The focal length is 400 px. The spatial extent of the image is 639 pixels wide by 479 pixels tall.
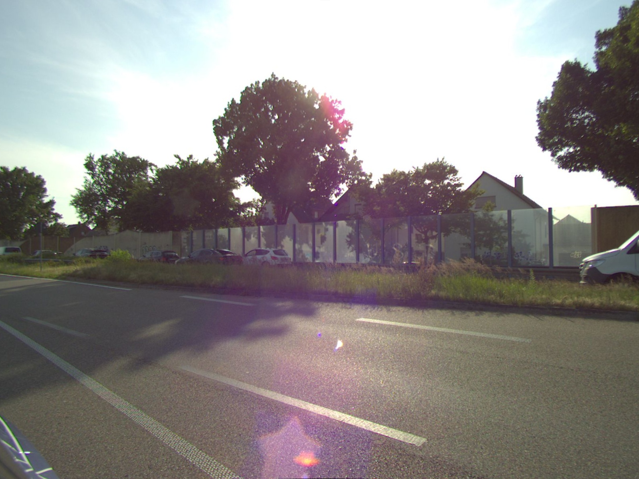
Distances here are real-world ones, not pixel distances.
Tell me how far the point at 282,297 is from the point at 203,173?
3607cm

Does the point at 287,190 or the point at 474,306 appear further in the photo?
the point at 287,190

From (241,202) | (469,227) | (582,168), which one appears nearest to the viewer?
(582,168)

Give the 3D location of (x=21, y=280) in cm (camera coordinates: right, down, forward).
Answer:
(-1325, 178, 1801)

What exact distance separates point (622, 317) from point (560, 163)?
17.2m

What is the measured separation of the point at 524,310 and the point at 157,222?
46.8m

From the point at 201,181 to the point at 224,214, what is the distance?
4482 millimetres

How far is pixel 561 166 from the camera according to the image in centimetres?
2204

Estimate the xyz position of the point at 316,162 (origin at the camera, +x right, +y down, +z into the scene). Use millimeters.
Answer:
(-243, -6182, 32706)

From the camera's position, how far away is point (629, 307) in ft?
24.0

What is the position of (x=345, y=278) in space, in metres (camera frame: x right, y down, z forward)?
(0.74, 1.07, 11.28)

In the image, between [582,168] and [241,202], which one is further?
[241,202]

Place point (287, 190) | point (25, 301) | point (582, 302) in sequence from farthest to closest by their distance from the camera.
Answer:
point (287, 190) > point (25, 301) > point (582, 302)

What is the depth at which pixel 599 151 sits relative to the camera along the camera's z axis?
68.8 ft

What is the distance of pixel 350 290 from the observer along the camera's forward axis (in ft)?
33.3

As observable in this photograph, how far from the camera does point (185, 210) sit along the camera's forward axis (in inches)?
1667

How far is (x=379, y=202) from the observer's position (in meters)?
30.0

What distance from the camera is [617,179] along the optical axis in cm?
2188

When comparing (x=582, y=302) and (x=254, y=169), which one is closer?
(x=582, y=302)

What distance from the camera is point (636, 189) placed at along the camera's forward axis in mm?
21325

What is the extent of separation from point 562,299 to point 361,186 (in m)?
27.5

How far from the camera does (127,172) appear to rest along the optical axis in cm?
6075

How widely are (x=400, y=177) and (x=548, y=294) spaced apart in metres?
21.8
